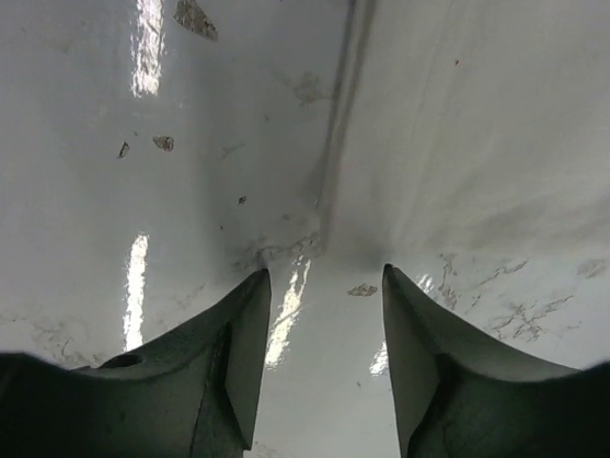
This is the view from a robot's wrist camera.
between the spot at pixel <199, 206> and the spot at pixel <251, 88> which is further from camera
spot at pixel <199, 206>
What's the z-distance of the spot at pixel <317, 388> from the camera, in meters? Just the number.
0.196
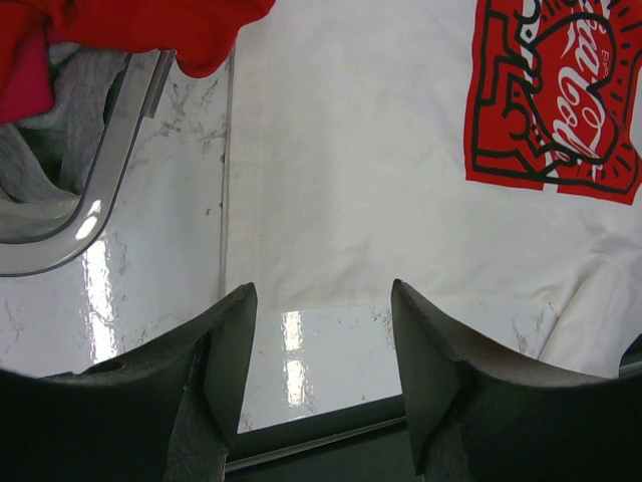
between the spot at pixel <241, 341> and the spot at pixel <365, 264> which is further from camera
spot at pixel <365, 264>
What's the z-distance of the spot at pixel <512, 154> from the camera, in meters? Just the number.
0.401
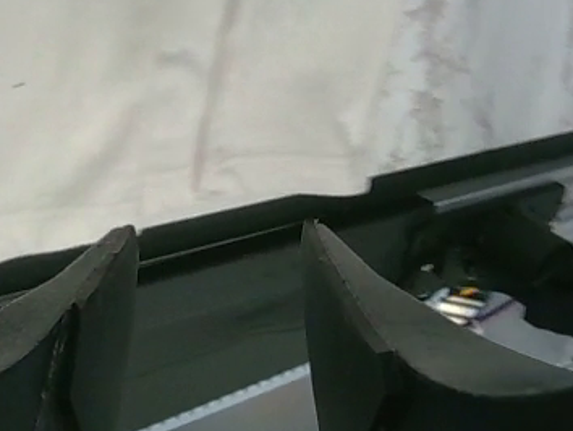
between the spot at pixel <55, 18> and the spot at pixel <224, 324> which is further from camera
spot at pixel <224, 324>
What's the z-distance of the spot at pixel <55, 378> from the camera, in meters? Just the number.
0.079
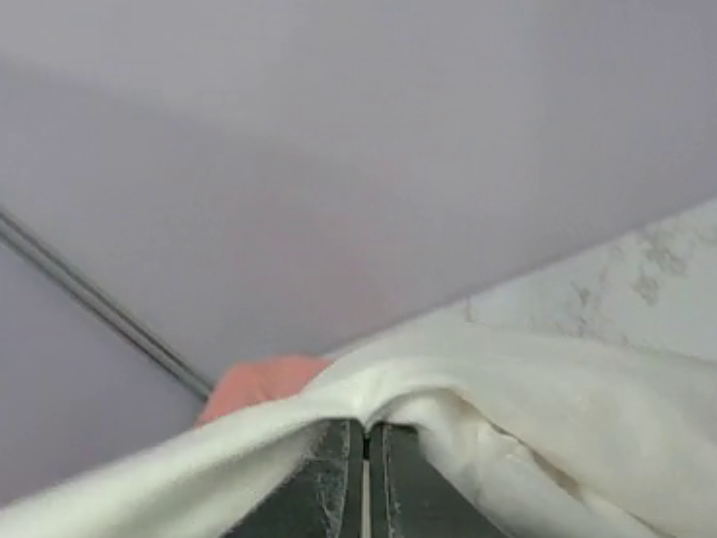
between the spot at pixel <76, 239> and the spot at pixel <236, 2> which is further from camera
spot at pixel <76, 239>
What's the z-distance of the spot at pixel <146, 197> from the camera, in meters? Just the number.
1.060
